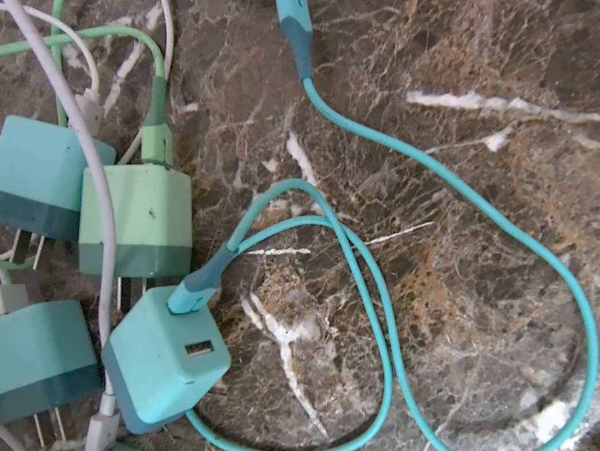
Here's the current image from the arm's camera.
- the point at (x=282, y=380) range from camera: 17.7 centimeters
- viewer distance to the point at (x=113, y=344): 17.1 centimeters
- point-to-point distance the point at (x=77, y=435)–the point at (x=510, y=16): 27.7 centimeters
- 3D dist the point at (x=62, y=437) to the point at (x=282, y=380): 12.6 centimeters
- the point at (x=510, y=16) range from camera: 15.3 centimeters
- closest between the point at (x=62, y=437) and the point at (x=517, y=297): The point at (x=517, y=297)
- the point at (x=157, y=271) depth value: 17.3 centimeters
